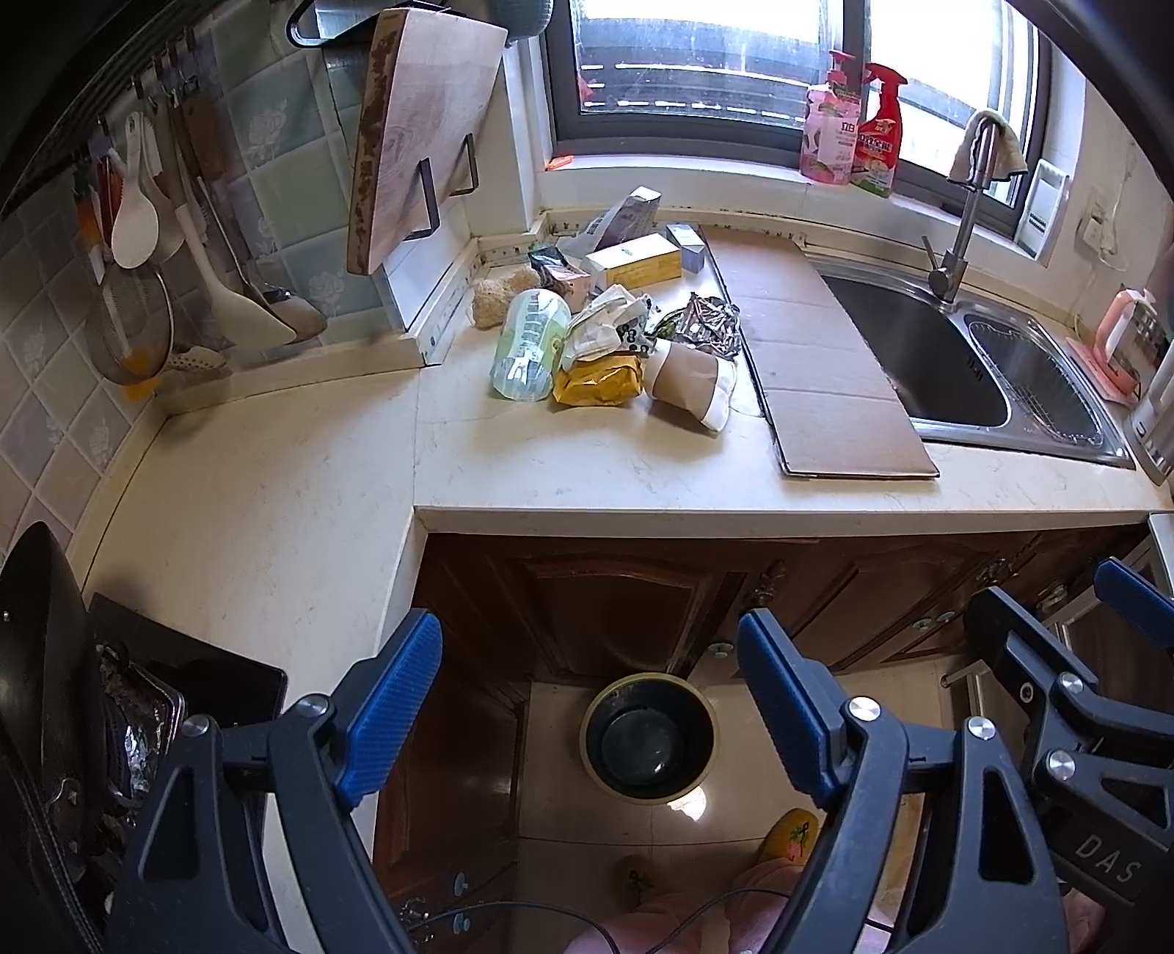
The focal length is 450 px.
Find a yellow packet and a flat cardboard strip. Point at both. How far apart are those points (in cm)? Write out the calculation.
Yellow packet: pixel (599, 379), depth ~ 38.3 cm
Flat cardboard strip: pixel (815, 360), depth ~ 41.9 cm
Gap in the image plane ~ 23.6 cm
Depth gap = 41.9 - 38.3 = 3.6 cm
Distance = sqrt(gap in the image plane**2 + depth gap**2) = sqrt(23.6**2 + 3.6**2) = 23.9 cm
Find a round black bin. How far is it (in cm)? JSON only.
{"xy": [650, 738], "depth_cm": 87.5}
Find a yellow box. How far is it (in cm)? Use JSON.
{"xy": [635, 266], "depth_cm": 50.6}
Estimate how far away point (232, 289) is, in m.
0.33
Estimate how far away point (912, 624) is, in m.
0.60
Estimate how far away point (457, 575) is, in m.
0.49
